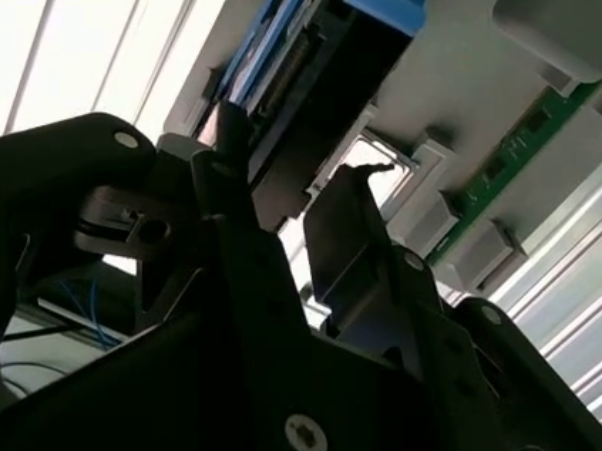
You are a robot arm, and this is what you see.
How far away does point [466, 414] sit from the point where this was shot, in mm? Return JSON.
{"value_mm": 84}
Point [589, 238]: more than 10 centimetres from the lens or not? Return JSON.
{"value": true}
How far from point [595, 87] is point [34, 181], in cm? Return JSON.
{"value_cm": 24.5}
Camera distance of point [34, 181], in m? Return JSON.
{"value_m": 0.085}
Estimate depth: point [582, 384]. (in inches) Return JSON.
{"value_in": 15.8}
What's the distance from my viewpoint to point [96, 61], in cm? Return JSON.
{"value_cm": 28.2}
